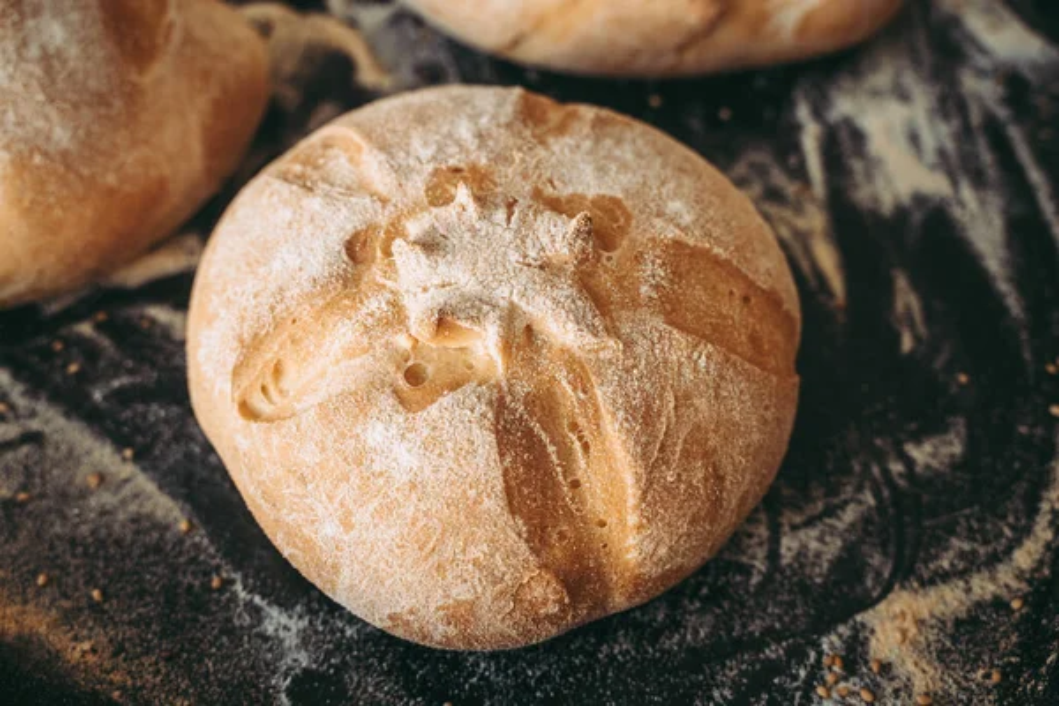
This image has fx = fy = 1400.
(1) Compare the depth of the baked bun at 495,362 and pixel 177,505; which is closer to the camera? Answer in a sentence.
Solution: Between the baked bun at 495,362 and pixel 177,505, the lens is nearest to the baked bun at 495,362.
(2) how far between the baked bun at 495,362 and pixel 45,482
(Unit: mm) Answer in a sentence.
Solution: The distance separating the baked bun at 495,362 and pixel 45,482 is roughly 140mm.
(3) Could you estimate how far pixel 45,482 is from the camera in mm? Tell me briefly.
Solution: The range from the camera to pixel 45,482 is 383mm.
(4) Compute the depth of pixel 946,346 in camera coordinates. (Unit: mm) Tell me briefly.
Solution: From the lens, pixel 946,346 is about 412mm away.
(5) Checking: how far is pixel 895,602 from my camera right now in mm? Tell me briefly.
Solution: In this image, the depth of pixel 895,602 is roughly 373mm.
